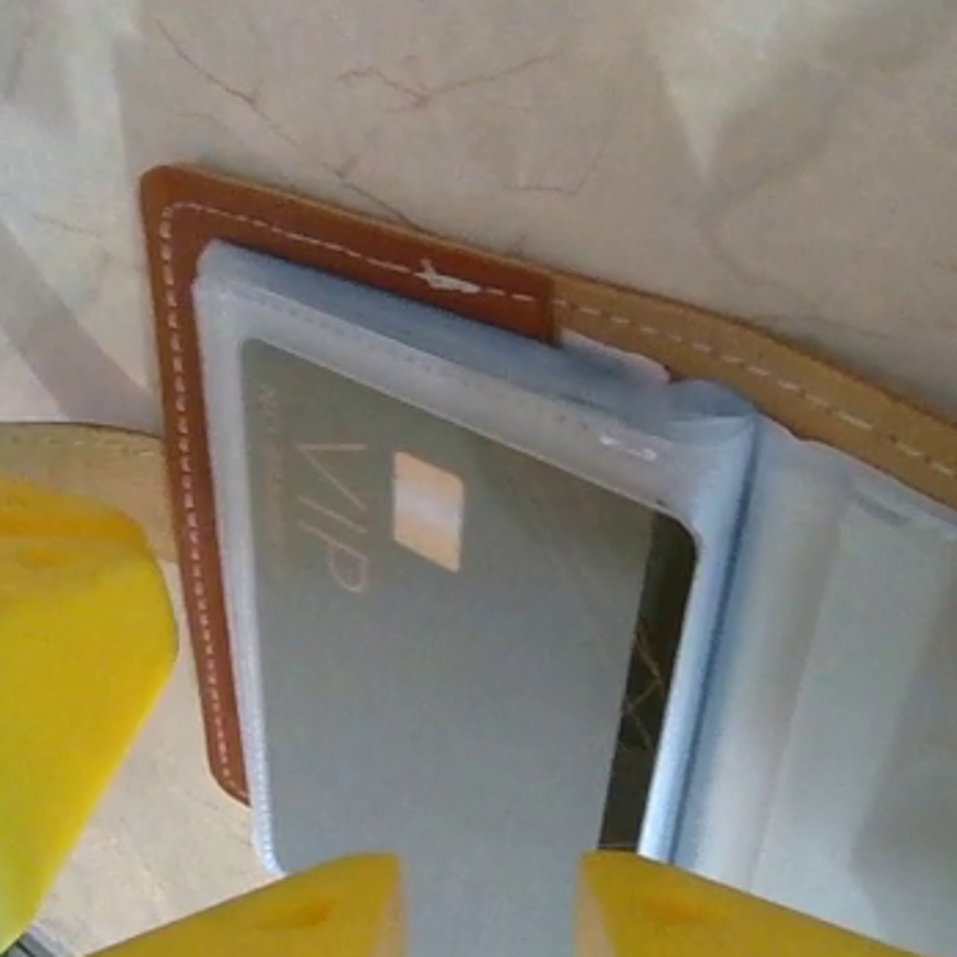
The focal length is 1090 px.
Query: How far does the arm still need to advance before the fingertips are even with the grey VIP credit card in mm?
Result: 26
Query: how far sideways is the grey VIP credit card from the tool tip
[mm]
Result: left by 2
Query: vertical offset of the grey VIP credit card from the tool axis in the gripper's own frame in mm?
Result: up by 13
